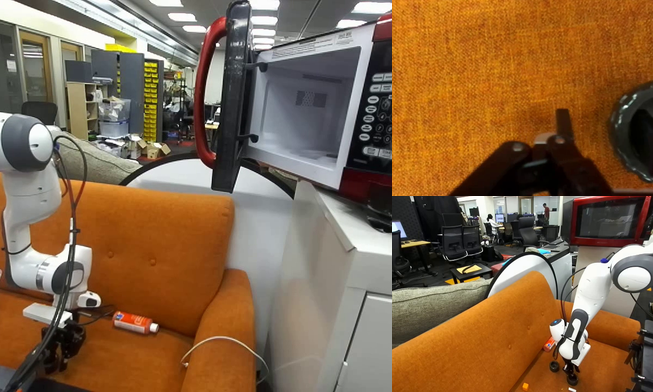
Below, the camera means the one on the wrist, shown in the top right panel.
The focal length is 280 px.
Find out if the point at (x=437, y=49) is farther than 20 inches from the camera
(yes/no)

No.

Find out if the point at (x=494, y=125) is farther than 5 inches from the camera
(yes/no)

Yes.

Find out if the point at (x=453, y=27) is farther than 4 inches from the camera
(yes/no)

Yes.

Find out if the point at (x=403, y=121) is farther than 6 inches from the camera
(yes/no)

Yes.

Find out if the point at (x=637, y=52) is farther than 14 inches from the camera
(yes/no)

No.

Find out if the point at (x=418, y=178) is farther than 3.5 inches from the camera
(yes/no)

Yes.

